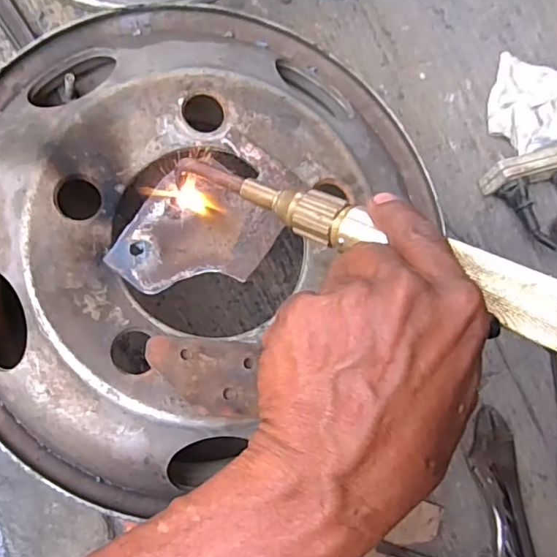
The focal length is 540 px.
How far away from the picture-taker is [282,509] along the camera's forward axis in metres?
0.19

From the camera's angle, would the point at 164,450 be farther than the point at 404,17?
No

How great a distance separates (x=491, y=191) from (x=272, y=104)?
391mm

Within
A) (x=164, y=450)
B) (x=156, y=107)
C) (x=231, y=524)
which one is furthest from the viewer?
(x=156, y=107)

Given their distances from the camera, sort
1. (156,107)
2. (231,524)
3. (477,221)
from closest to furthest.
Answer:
(231,524) → (156,107) → (477,221)

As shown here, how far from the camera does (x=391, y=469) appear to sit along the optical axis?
191mm

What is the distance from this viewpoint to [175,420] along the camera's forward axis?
377 millimetres

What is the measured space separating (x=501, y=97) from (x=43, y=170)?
2.025 ft

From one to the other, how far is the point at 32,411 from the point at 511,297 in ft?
1.04

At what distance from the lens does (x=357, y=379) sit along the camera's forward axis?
195mm

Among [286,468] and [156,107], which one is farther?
[156,107]

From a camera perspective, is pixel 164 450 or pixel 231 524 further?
pixel 164 450

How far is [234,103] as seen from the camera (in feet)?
1.47

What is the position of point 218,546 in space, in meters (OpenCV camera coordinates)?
(-0.023, 0.098, 0.183)

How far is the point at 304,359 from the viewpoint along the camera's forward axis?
204 millimetres

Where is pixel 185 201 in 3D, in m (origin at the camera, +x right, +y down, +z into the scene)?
(-0.074, -0.055, 0.409)

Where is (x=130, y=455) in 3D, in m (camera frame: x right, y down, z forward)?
(-0.112, 0.132, 0.375)

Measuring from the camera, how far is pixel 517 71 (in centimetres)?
79.8

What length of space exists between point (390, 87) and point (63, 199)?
19.57 inches

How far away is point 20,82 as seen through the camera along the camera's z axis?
44.5 cm

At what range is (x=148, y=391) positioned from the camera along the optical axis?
1.231 ft

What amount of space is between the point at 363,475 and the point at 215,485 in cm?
5.5

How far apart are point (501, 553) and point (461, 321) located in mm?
591
